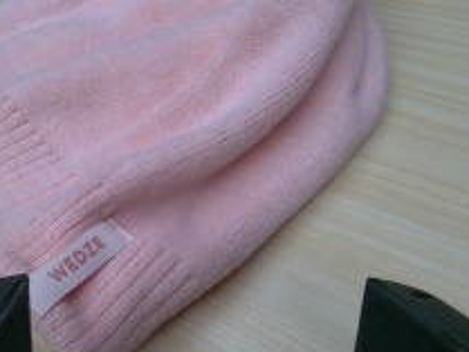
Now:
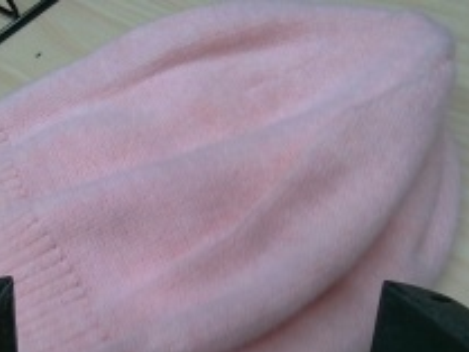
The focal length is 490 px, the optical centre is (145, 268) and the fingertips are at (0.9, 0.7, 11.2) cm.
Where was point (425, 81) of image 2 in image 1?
out of view
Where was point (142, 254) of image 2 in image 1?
[109, 122]
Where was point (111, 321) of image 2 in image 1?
[85, 171]
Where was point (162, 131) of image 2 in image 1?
[116, 30]
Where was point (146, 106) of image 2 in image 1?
[99, 15]
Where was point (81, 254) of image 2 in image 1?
[51, 127]
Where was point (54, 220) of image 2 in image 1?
[24, 96]
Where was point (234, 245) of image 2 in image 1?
[193, 97]
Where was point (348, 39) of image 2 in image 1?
out of view
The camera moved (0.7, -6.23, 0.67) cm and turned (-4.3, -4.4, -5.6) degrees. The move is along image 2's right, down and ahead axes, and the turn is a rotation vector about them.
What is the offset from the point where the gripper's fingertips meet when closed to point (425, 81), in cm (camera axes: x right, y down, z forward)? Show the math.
Same point in image 1: out of view, so can't triangulate
Depth ≈ 16.2 cm
Right of the camera ≈ 9.4 cm
Down from the camera ≈ -6.3 cm
Offset = (right, down, depth) − fingertips = (9.4, -6.3, 16.2) − (0.9, 0.7, 11.2) = (8.5, -7.0, 5.0) cm
Between the fingers? no
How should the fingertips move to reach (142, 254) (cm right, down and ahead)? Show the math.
Same point in image 1: (109, 122)
Lens distortion: small
Without the rotation = (109, 122) rotated by (4.3, 4.4, 5.6) degrees = (163, 80)
Shift in y = 80 − 254 = -174 px
Pixels from centre = 80 − 268 = -188 px
Depth = (focal length × move down − pixels from centre × move ahead) ÷ shift = (490 × (-6.23) − (-188) × 0.67) ÷ (-174) = (-3052.7 − (-125.96)) ÷ (-174) = -2926.74 ÷ (-174) = 16.8 cm
Right of the camera = (x − centre x) × depth ÷ focal length = (142 − 145) × 16.8 ÷ 490 = -0.1 cm
Down from the camera = (y − centre y) × depth ÷ focal length = (254 − 268) × 16.8 ÷ 490 = -0.5 cm
Offset = (right, down, depth) − fingertips = (-0.1, -0.5, 16.8) − (0.9, 0.7, 11.2) = (-1.0, -1.2, 5.6) cm
Between the fingers? no
